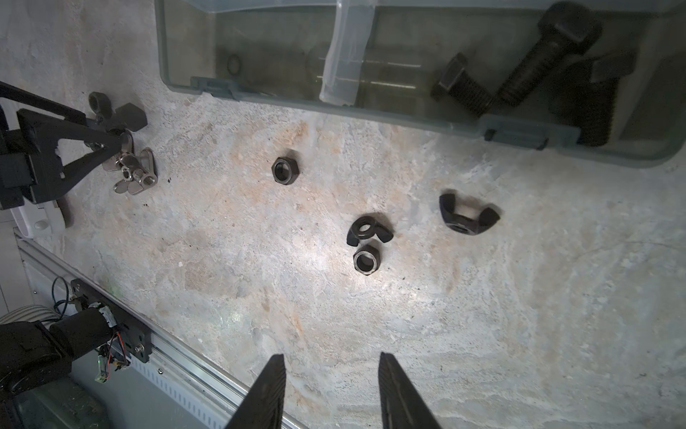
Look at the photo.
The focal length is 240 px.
**State whether the larger screw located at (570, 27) lies to the right or left of the hex nut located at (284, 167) as seen in the image.**
Right.

**The hex nut stays put; to reach it, must the larger screw move farther from the camera or closer to it?**
Farther.

**To get to the hex nut, does the larger screw need to travel up or down in the frame?**
Down.

